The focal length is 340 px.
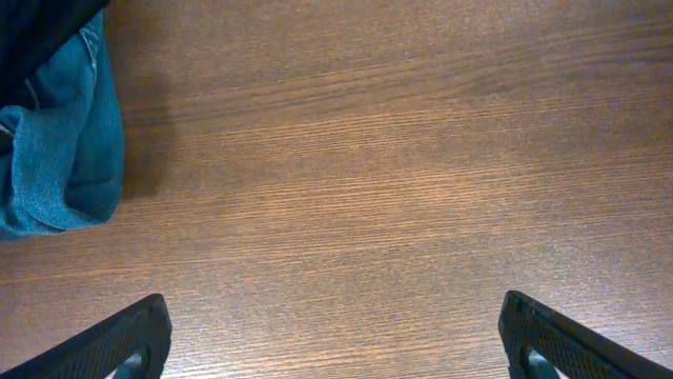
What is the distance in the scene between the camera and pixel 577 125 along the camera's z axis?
23.7cm

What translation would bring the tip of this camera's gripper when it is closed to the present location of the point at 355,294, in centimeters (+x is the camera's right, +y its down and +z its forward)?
(1.3, 3.5, 13.1)

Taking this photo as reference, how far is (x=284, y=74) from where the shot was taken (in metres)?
0.260

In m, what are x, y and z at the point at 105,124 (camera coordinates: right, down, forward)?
(-0.168, -0.048, 0.245)

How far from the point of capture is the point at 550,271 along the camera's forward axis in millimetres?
220

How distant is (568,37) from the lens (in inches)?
9.83

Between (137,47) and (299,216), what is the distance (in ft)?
0.635

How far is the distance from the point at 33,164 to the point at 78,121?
0.047 metres

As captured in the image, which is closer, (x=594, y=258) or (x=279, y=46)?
(x=594, y=258)

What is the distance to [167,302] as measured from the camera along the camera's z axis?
0.766 feet

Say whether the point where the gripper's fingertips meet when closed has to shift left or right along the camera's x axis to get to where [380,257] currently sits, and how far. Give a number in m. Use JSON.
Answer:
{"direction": "right", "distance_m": 0.029}

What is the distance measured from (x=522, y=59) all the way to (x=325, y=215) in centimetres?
18.4

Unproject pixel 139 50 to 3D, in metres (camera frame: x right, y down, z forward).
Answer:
(-0.160, -0.113, 0.274)

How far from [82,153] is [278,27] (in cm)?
16.6

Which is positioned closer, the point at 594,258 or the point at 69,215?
the point at 69,215

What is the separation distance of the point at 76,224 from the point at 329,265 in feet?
0.516

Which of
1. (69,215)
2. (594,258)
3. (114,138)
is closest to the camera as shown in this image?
(69,215)

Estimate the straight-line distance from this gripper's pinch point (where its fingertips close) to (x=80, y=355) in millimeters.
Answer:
57

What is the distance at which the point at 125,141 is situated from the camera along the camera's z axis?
0.259 metres

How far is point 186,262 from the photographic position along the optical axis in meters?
0.238

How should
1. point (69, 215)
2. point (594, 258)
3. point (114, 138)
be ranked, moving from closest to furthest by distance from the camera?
1. point (69, 215)
2. point (594, 258)
3. point (114, 138)

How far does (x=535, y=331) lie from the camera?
7.9 cm

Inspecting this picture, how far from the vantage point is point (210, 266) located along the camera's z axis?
0.775ft

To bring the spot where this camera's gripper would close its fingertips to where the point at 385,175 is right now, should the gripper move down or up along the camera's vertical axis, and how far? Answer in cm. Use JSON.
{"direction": "up", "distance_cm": 4.4}

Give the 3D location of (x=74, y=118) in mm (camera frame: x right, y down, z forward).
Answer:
(-170, -46, 218)

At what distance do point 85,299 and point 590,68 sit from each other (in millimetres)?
396

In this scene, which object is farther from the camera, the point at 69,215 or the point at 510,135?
the point at 510,135
